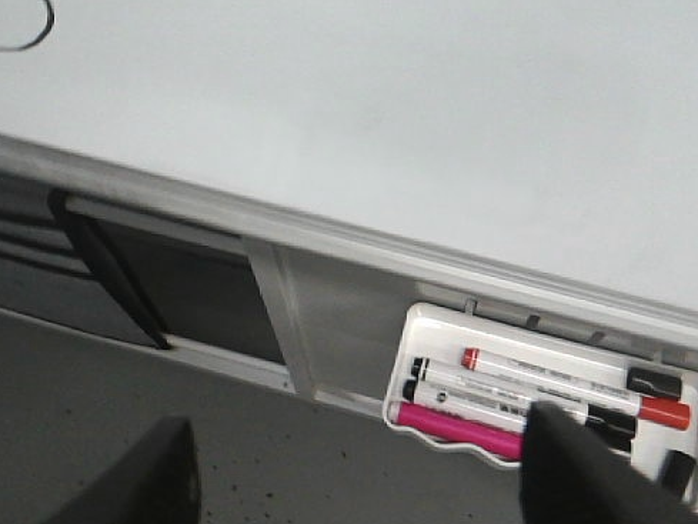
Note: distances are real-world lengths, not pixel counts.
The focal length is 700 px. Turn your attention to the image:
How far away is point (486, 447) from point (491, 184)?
0.648ft

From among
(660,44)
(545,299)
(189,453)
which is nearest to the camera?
(189,453)

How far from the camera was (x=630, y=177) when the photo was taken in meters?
0.28

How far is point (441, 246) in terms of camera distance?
12.75 inches

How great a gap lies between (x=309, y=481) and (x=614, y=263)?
86.0 centimetres

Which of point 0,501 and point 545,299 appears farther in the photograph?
point 0,501

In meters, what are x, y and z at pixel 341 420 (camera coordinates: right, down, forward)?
(-0.011, 0.254, 1.116)

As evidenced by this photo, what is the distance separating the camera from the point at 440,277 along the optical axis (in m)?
0.33

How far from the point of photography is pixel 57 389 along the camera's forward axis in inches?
45.83

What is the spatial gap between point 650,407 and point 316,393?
36.1 cm

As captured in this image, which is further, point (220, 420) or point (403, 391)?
point (220, 420)

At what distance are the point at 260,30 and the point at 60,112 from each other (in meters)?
0.12

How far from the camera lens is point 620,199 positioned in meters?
0.29

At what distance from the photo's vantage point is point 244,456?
1.10 metres

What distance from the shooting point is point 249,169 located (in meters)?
0.33

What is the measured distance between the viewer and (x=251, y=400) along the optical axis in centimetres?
113.7

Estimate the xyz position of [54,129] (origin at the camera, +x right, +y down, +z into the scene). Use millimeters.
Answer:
(-145, -65, 350)

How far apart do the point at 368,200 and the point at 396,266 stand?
0.03 meters

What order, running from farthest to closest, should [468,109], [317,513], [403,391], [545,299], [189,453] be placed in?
1. [317,513]
2. [403,391]
3. [545,299]
4. [468,109]
5. [189,453]

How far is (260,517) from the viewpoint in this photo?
3.465ft

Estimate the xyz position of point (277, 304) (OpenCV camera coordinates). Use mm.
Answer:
(-53, 32, 517)

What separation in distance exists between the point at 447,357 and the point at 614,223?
18.8 cm

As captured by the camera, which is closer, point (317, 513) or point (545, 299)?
point (545, 299)
